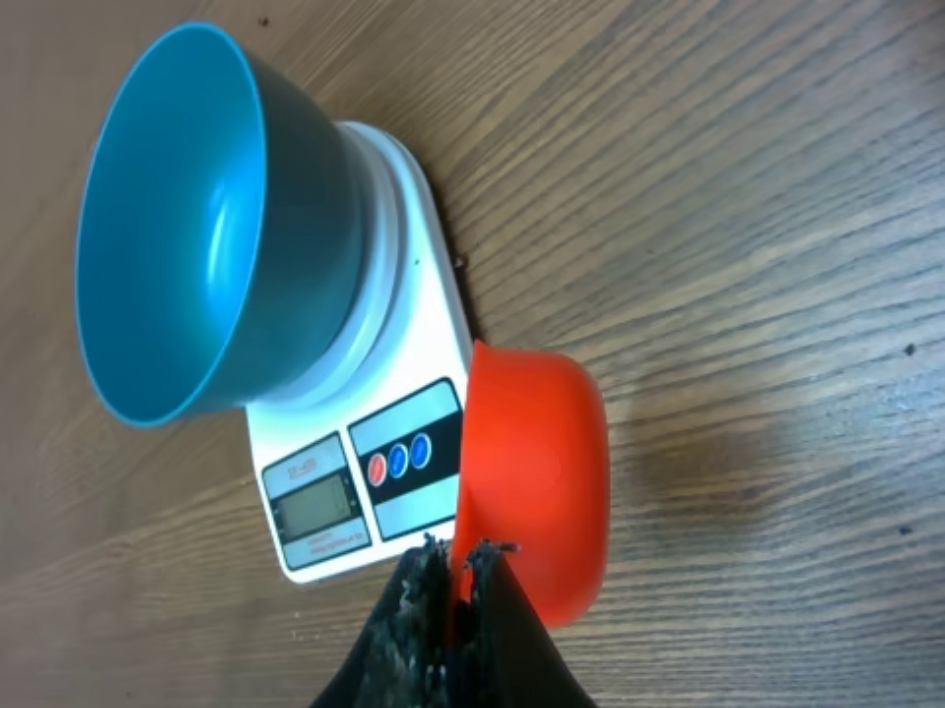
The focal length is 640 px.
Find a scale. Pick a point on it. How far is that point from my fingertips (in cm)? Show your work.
Where the fingertips would meet: pixel (469, 585), depth ≈ 9.5 cm
Scale: pixel (355, 431), depth ≈ 29.6 cm
Ahead = object depth − fingertip depth = 29.6 − 9.5 = 20.1 cm
Right of the fingertips ≈ -5.3 cm
Down from the fingertips ≈ 0.3 cm
Straight-line distance = √(ahead² + right² + down²) = √(20.1² + (-5.3)² + 0.3²) = 20.8 cm
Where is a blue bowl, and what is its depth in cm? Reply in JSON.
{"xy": [221, 229], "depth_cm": 34.0}
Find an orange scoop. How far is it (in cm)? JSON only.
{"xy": [536, 423], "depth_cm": 12.7}
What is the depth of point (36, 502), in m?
0.607
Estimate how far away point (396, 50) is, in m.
0.336
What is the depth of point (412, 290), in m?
0.278
